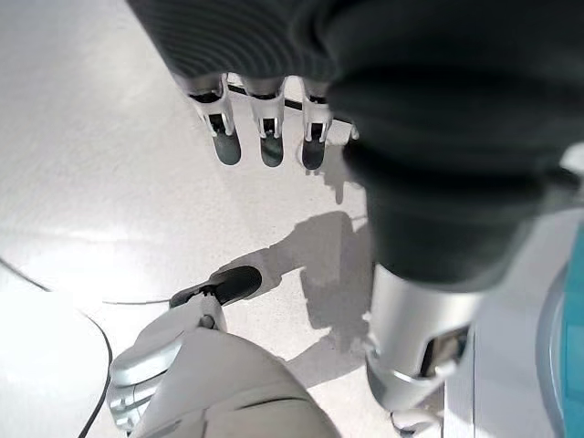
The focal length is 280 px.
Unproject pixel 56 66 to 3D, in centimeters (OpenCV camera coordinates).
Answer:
(-42.0, -31.6, 51.7)

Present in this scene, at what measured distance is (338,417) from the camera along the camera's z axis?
64.2 cm

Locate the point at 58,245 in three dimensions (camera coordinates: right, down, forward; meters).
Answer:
(-0.397, 0.008, 0.495)

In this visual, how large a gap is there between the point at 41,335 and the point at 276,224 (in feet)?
1.51

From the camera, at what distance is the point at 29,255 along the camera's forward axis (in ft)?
1.58

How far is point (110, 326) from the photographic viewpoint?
51.0cm

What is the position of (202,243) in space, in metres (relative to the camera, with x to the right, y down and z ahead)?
(-0.175, 0.005, 0.574)

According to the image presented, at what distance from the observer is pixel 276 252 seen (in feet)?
2.06

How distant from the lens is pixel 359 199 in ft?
2.35

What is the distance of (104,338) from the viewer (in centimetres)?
50.4

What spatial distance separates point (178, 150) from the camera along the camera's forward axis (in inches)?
22.62

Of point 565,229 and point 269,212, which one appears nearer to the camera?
point 565,229

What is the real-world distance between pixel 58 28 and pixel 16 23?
65 mm

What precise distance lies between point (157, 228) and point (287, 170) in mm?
310

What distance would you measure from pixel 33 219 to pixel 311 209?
0.52 meters

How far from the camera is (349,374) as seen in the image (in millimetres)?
660

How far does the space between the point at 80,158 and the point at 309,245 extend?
0.47 meters

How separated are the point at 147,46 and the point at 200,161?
245mm

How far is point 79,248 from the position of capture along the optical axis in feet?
1.65

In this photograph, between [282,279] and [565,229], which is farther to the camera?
[282,279]

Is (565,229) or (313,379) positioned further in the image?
(313,379)
